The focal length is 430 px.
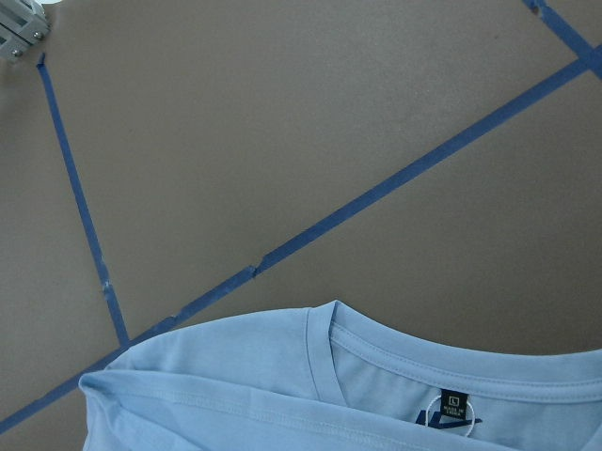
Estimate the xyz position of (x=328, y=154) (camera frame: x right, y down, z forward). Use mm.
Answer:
(20, -52, 327)

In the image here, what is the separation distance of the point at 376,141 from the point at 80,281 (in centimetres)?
28.3

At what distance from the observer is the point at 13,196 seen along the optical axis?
1.470ft

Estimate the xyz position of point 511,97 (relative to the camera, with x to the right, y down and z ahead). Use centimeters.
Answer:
(14.0, -8.5, 29.1)

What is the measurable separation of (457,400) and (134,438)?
230 millimetres

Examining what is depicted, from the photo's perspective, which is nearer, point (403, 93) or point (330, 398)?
point (330, 398)

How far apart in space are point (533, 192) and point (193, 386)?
0.27 m

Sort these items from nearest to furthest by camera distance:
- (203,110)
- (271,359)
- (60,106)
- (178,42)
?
(271,359) < (203,110) < (178,42) < (60,106)

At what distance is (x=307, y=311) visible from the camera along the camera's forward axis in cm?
30.4

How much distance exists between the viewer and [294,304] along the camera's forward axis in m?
0.31

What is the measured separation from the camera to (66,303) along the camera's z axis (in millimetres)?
385

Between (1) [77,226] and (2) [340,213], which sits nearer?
(2) [340,213]

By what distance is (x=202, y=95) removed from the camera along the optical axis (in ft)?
1.27

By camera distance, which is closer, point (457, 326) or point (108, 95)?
point (457, 326)

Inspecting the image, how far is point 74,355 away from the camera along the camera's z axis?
1.204ft

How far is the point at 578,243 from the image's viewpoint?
0.26 meters

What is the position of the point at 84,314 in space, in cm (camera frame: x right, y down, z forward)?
(-18.8, 7.8, 37.5)

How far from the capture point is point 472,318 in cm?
26.5

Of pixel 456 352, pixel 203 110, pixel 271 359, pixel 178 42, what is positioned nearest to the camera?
pixel 456 352

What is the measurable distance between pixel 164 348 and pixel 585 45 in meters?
0.37

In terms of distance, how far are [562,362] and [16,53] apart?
59.5 cm

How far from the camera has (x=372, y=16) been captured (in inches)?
13.64

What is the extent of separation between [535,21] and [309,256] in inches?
8.89
